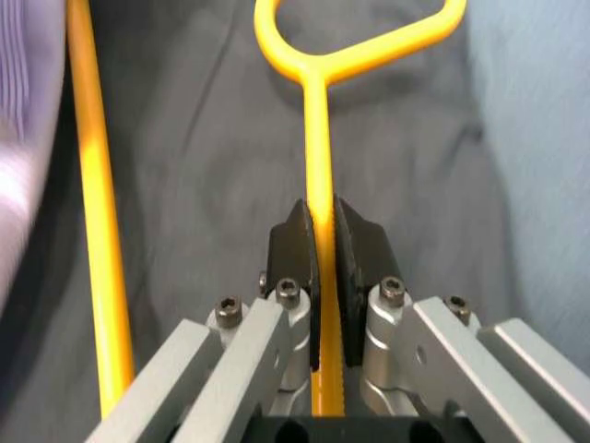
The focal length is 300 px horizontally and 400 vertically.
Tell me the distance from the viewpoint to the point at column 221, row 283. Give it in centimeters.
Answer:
15.2 centimeters
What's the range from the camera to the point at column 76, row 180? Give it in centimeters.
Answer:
15.0 centimeters
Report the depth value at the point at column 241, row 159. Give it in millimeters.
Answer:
172 millimeters
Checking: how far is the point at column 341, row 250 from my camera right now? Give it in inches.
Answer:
4.3 inches
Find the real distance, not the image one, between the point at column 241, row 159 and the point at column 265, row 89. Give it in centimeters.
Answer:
3.9 centimeters
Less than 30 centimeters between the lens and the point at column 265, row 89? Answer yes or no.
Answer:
yes
